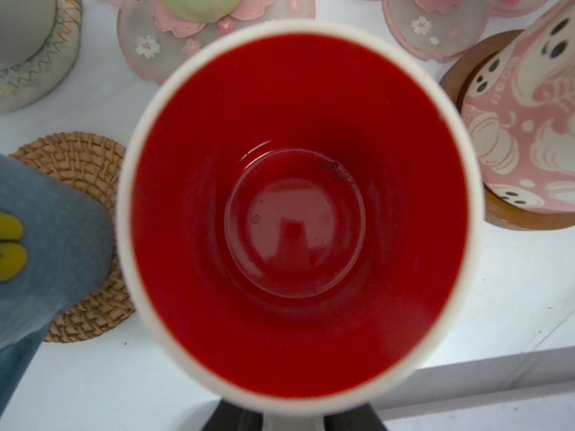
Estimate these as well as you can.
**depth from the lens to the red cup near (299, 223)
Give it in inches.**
5.2 in

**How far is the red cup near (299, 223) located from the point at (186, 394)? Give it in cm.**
10.5 cm

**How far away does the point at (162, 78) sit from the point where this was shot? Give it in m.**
0.144 m

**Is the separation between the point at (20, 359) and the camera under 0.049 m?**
No

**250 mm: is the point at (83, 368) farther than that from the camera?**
No

